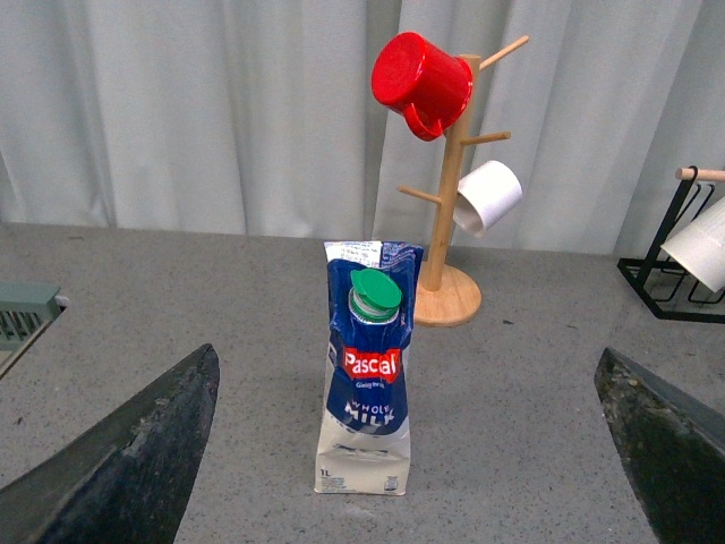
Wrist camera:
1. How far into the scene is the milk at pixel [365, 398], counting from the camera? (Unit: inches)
It's 10.7 in away.
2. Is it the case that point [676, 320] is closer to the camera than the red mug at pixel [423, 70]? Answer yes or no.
no
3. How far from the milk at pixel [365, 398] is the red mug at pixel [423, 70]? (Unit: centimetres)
They're about 27.3 cm apart.
